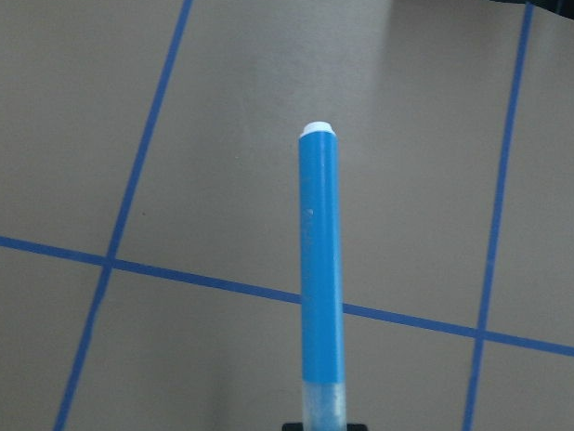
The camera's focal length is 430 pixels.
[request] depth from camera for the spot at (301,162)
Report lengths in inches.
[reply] 6.5 in.
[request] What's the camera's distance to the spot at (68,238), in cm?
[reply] 44.4 cm.
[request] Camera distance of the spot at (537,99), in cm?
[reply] 51.0 cm.
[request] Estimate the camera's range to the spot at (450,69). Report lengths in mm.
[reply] 509 mm.
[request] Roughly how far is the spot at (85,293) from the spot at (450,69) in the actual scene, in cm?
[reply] 47.9 cm.
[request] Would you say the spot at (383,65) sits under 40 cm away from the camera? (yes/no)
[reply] No.
